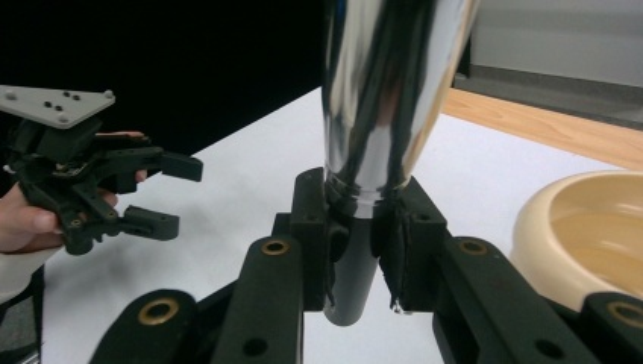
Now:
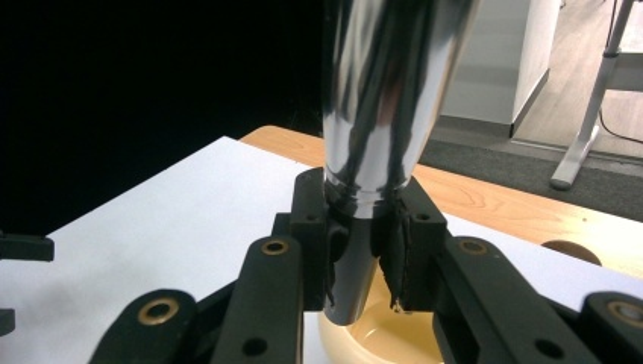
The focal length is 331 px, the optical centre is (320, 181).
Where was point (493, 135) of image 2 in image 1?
[622, 101]
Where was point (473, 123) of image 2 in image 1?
[595, 86]
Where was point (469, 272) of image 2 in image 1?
on the gripper
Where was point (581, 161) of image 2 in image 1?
out of view
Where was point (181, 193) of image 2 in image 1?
[295, 132]
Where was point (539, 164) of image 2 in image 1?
out of view
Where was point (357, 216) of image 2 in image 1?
moved
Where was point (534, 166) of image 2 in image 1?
out of view
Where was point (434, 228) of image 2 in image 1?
on the gripper
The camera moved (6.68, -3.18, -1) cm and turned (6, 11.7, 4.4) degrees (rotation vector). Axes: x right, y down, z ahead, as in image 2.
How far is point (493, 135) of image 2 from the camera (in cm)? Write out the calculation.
Match in image 1: (622, 101)
Lens distortion: small
Corrected for the turn = (622, 101) rotated by (-6, -11.7, -4.4) degrees = (508, 129)
Disparity in x = 508 - 493 = 15 px
Pixels from centre = 508 - 320 = 188 px
Depth = (focal length · move right - pixels from centre · move ahead) / disparity = (331 · 6.68 - 188 · (-1)) / 15 = (2211.08 - (-188)) / 15 = 2399.08 / 15 = 159.9 cm
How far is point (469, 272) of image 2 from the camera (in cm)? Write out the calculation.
Match in image 1: it moves with the camera, so can't triangulate
Estimated depth ≈ 6.3 cm
